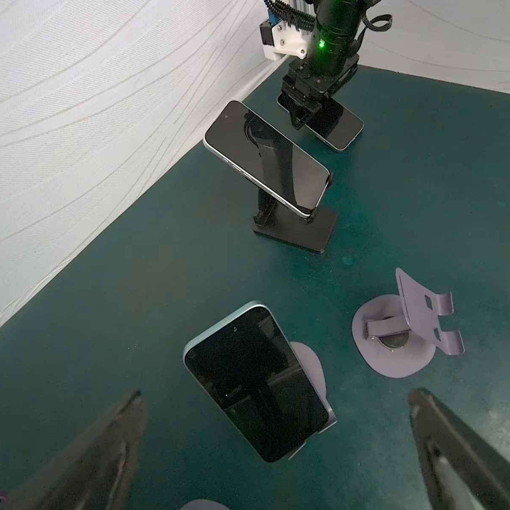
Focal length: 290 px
To move the purple phone stand @ [398, 333] toward the middle of the image, do I slide it left or right? Format: JSON
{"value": "left"}
Turning the photo upside down by flipping it top to bottom, on which side would the purple phone stand @ [398, 333] appear, right or left? Format: JSON
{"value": "right"}
